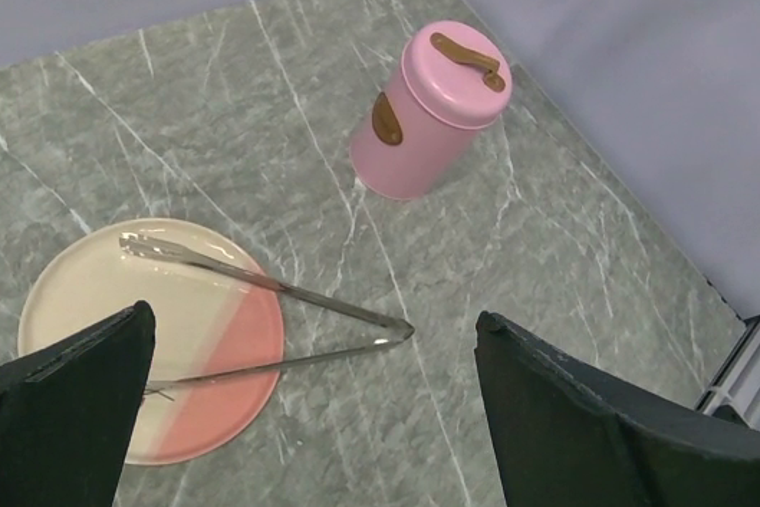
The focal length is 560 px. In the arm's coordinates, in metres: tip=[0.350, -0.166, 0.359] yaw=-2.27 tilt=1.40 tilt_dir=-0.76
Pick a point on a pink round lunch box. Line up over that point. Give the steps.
Pink round lunch box: at (431, 109)
Where the gripper would land: (181, 481)
Gap right in the image ≈ 0.162 m
Gap up in the image ≈ 0.303 m
Image right, in the arm's axes = (cos(yaw), sin(yaw)) = (cos(-2.27), sin(-2.27)) = (-0.644, -0.765)
Image up, in the arm's axes = (-sin(yaw), cos(yaw)) = (0.765, -0.644)
Move = gap right · image right + gap up · image up = 0.162 · (-0.644, -0.765) + 0.303 · (0.765, -0.644) = (0.127, -0.319) m
Target = tip + move = (0.350, -0.166) + (0.127, -0.319) = (0.477, -0.485) m
Distance to move = √(0.127² + (-0.319)²) = 0.343 m
Lined up to begin with (within 0.02 m)? 0.343 ≥ 0.02, so no
